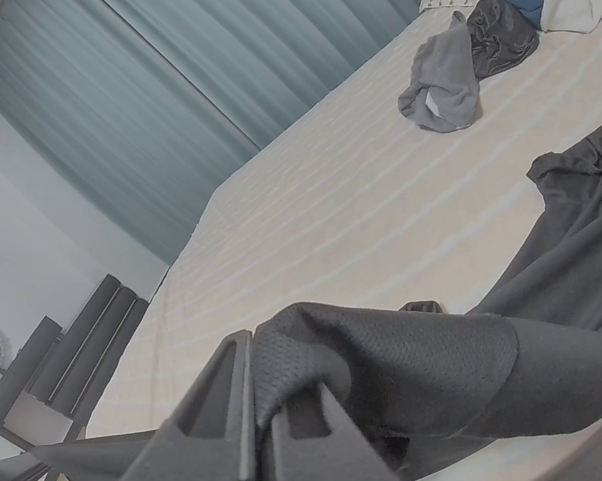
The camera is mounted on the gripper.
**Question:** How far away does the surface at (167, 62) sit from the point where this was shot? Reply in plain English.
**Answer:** I'd estimate 1.35 meters.

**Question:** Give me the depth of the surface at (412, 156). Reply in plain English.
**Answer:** Somewhere near 0.49 meters.

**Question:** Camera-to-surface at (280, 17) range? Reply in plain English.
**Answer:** Estimated at 1.21 meters.

